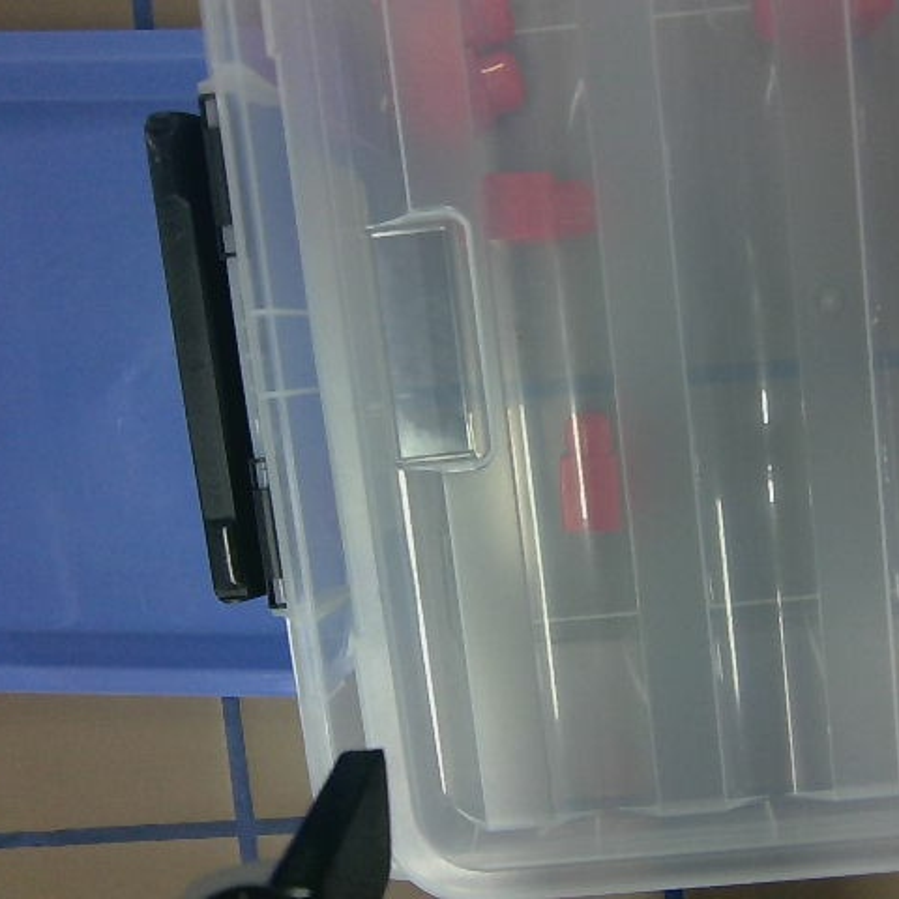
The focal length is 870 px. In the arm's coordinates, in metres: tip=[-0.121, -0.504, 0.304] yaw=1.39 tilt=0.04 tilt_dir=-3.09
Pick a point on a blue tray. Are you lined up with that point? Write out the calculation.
Blue tray: at (94, 594)
Spot straight below the gripper: (612, 515)
Error right in the image ≈ -0.287 m
Error up in the image ≈ -0.040 m
Image right, in the arm's axes = (cos(yaw), sin(yaw)) = (cos(1.39), sin(1.39)) = (0.180, 0.984)
Image up, in the arm's axes = (-sin(yaw), cos(yaw)) = (-0.984, 0.180)
Move = error right * image right + error up * image up = -0.287 * (0.180, 0.984) + (-0.040) * (-0.984, 0.180) = (-0.012, -0.290) m
Goal = tip + move = (-0.121, -0.504) + (-0.012, -0.290) = (-0.133, -0.794) m
Length of the move = sqrt((-0.012)^2 + (-0.290)^2) = 0.290 m
Lined up (within 0.02 m)? 0.290 >= 0.02, so no
